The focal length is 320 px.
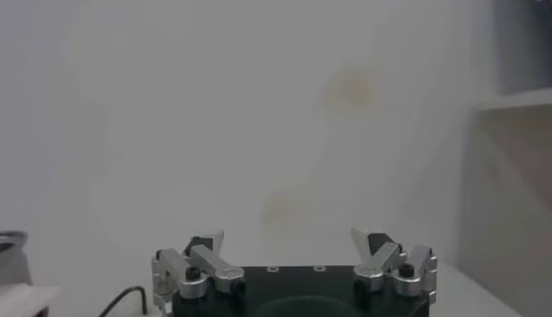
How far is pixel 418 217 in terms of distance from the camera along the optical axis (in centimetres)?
53.6

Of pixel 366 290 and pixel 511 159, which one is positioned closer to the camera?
pixel 366 290

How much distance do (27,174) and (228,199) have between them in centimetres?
34.4

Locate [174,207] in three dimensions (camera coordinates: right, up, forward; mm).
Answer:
(-167, -81, 530)

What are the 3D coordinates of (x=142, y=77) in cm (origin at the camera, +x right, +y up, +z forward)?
(-21.1, 12.9, 51.1)

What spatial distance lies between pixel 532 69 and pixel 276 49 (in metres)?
0.41

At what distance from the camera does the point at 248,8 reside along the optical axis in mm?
501

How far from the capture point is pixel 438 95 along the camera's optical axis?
518 millimetres

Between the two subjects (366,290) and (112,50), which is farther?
(112,50)

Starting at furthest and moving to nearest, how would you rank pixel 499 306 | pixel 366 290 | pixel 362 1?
pixel 362 1
pixel 499 306
pixel 366 290

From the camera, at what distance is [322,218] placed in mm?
534

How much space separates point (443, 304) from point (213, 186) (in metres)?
0.37

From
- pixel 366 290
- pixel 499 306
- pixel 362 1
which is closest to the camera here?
pixel 366 290

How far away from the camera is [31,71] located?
20.34 inches

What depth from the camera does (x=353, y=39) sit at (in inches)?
20.03

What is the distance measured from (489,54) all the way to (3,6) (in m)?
0.77

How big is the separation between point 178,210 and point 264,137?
0.610ft

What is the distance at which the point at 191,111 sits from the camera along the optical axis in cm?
51.6

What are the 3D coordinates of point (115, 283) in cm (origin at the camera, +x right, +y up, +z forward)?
(-27.3, -21.2, 54.2)

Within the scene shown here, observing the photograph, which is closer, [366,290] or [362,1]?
[366,290]

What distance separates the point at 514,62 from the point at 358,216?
34.8 cm

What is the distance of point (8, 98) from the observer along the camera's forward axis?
52.2cm

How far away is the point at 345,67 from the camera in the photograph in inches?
20.17
